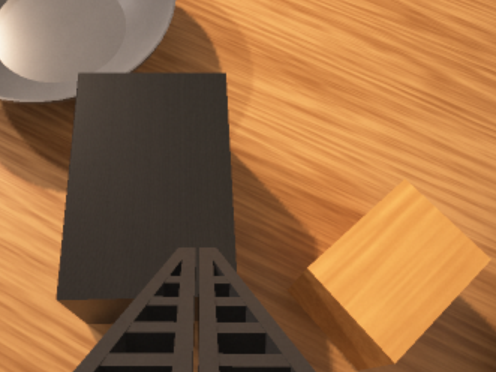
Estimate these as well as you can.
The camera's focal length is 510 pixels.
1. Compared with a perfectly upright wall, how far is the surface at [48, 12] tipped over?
90°
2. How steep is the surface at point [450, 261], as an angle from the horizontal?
0°
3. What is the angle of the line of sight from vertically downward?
23°
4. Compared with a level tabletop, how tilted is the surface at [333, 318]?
90°
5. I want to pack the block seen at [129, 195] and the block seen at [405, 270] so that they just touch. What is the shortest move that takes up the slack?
0.03 meters
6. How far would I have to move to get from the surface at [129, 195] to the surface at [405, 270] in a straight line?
0.12 meters
